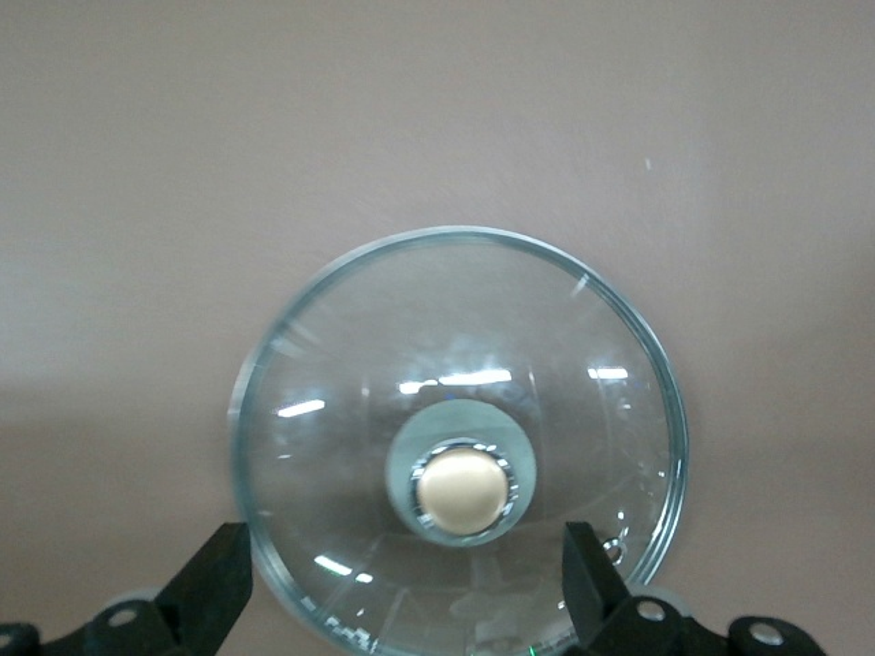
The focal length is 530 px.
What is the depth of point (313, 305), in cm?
27.9
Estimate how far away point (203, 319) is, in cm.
27.9
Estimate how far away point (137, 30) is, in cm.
27.9
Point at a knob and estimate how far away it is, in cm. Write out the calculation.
Position in the image: (458, 492)
Edges: (430, 518), (497, 462)
Apparent size = sqrt((497 - 430)^2 + (518 - 462)^2) = 87 px
Physical size ≈ 3.7 cm
Depth = focal length * physical size / apparent size = 530 * 3.7 / 87 = 22.5 cm
